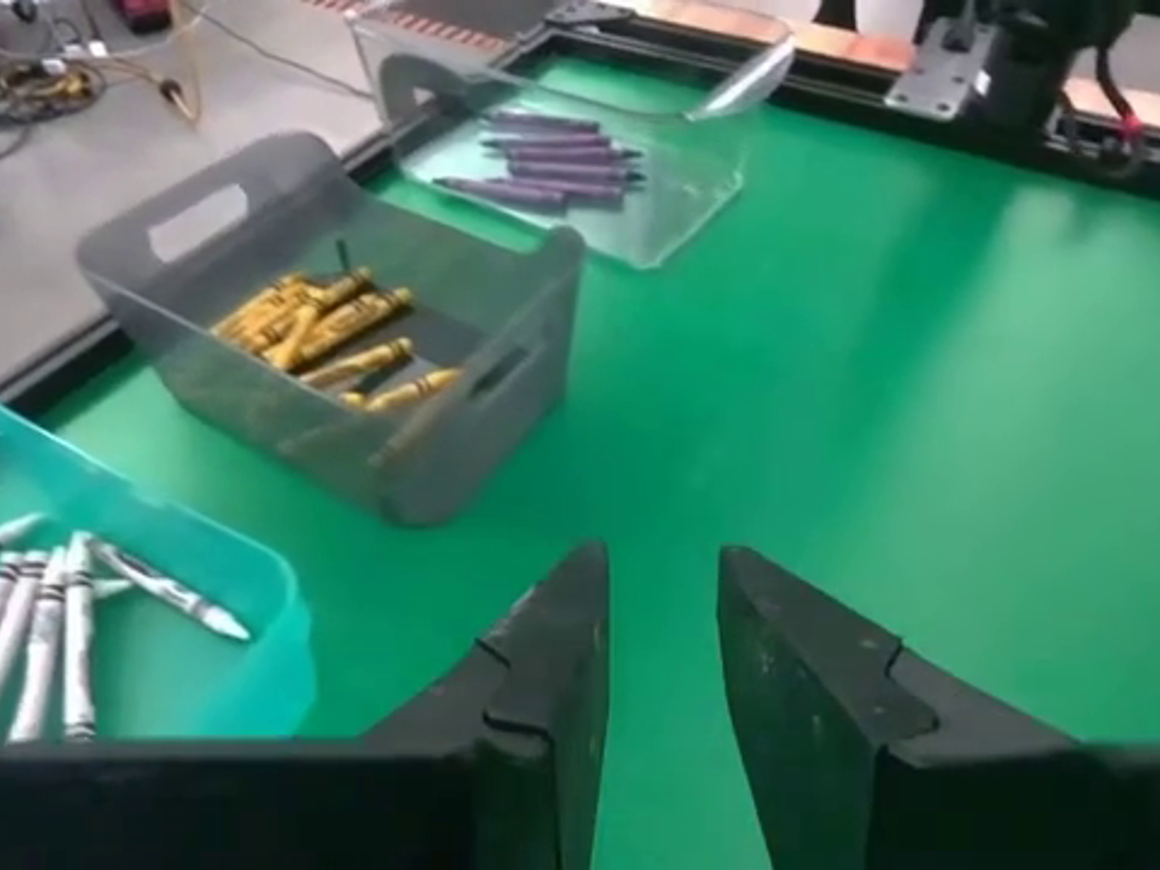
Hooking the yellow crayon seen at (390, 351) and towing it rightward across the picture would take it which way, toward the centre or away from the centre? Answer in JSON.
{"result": "toward the centre"}
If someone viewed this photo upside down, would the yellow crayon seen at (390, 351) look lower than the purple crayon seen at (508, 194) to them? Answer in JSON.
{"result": "no"}
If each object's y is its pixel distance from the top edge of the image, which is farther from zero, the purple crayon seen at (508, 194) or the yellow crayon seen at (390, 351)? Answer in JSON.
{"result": "the yellow crayon"}
